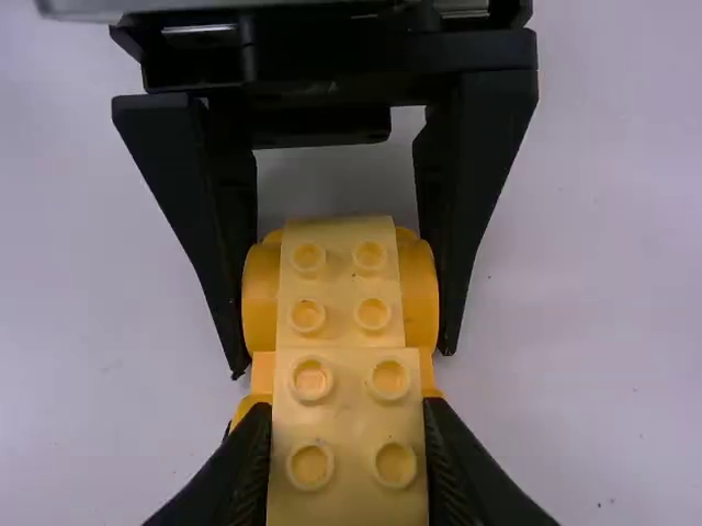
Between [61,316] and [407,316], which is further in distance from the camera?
[61,316]

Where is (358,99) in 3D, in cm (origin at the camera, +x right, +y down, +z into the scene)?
(0.2, -4.4, 11.3)

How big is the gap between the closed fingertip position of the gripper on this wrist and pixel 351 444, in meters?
0.011

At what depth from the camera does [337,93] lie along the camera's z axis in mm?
108

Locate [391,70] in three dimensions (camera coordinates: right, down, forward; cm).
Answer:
(0.9, -4.4, 9.5)

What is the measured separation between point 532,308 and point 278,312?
0.305 feet

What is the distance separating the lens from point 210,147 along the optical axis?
101mm

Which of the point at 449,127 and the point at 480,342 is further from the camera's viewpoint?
the point at 480,342

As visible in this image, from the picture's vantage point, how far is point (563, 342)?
144 millimetres

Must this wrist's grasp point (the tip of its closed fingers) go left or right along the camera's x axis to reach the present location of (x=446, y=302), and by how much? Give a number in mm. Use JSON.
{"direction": "right", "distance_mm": 26}

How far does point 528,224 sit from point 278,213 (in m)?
0.097

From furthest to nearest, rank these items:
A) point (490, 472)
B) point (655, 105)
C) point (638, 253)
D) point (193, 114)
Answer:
point (655, 105) → point (638, 253) → point (193, 114) → point (490, 472)

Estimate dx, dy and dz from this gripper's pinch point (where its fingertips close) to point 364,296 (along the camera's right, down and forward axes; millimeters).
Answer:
(2, -28, 8)

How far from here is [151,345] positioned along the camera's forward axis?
143 mm

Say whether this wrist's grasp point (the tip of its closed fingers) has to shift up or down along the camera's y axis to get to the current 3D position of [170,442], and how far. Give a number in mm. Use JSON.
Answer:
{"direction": "down", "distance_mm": 18}

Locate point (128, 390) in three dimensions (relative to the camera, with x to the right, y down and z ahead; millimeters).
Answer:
(-71, 39, 136)

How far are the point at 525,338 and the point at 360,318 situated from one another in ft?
0.239

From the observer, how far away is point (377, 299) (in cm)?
10.2

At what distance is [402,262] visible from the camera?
11.6 cm

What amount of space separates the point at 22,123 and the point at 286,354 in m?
0.186

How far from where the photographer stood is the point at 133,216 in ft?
0.549

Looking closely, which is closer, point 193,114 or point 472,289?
point 193,114

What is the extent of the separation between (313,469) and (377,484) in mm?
13

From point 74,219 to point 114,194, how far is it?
1.8cm

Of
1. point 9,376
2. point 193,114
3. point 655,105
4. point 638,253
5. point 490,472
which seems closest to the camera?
point 490,472

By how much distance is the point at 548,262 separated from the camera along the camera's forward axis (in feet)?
0.517

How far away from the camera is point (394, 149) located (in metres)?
0.183
